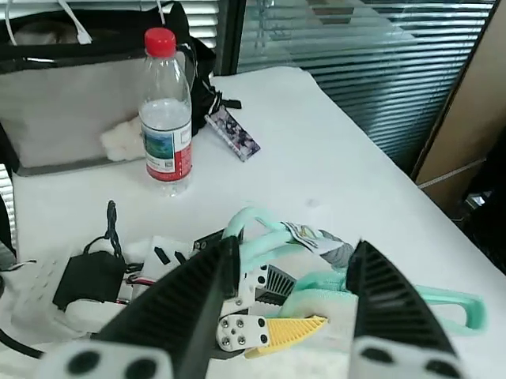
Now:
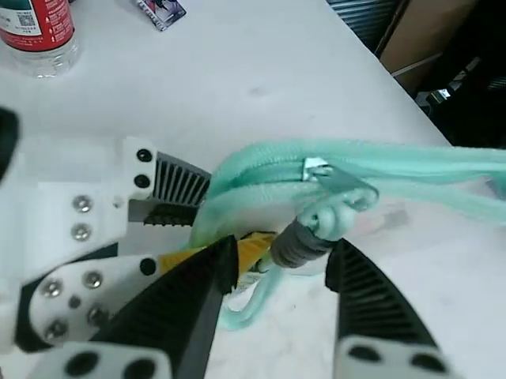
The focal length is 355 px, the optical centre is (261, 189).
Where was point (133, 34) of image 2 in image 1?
[225, 165]
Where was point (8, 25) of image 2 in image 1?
[157, 167]
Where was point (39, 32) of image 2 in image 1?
[173, 170]
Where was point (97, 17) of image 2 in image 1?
[203, 154]
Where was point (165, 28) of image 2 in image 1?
[246, 159]
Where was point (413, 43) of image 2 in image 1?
[453, 152]
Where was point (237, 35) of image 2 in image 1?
[297, 162]
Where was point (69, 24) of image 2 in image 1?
[190, 164]
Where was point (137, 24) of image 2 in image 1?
[229, 157]
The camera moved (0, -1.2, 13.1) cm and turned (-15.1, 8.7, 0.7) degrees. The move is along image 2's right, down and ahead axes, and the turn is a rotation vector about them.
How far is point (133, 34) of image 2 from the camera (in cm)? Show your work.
Same point in image 1: (225, 165)
Lens distortion: small
Without the rotation = (225, 165) rotated by (15.1, -8.7, -0.7) degrees = (164, 65)
Disparity in x = 164 − 133 = 31 px
Pixels from centre = 164 − 261 = -97 px
Depth = (focal length × move right − pixels from centre × move ahead) / disparity = (355 × 0 − (-97) × 13.1) / 31 = (0 − (-1270.7)) / 31 = 1270.7 / 31 = 41.0 cm
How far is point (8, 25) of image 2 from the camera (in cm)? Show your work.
Same point in image 1: (157, 167)
Lens distortion: small
Without the rotation = (157, 167) rotated by (15.1, -8.7, -0.7) degrees = (86, 66)
Disparity in x = 86 − 8 = 78 px
Pixels from centre = 86 − 261 = -175 px
Depth = (focal length × move right − pixels from centre × move ahead) / disparity = (355 × 0 − (-175) × 13.1) / 78 = (0 − (-2292.5)) / 78 = 2292.5 / 78 = 29.4 cm
